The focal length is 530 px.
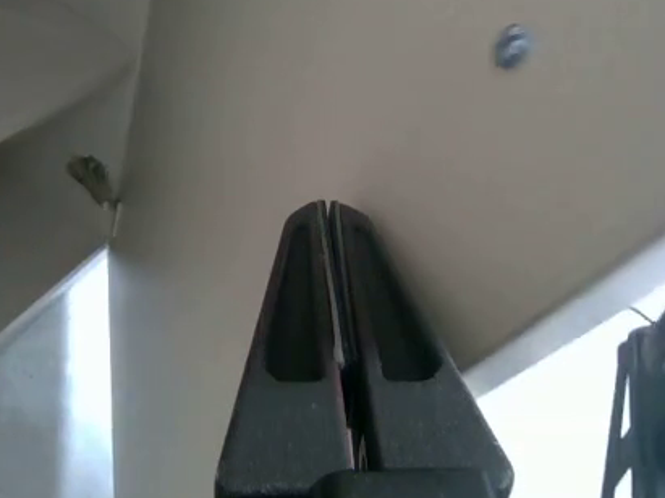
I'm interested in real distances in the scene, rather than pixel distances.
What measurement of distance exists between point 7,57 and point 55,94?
4.6cm

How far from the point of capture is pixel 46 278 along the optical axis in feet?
1.826

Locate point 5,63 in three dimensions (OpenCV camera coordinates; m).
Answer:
(-0.239, -0.135, 0.363)

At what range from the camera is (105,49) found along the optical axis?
1.417 ft

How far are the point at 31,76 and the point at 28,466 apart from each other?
1.458 ft

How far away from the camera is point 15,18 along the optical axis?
15.49 inches

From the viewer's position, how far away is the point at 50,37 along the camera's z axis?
40.0 cm

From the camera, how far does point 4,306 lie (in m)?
0.520

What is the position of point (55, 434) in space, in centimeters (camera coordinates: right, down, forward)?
(-33.3, 22.3, 60.4)

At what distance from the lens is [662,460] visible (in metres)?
0.388

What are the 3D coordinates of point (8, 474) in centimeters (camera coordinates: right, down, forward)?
(-36.2, 25.3, 55.6)

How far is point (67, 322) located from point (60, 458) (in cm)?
16.9

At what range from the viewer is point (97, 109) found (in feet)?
1.697

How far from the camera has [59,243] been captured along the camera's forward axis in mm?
584

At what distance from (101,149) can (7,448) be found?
1.170 ft

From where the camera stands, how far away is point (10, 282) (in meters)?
0.536
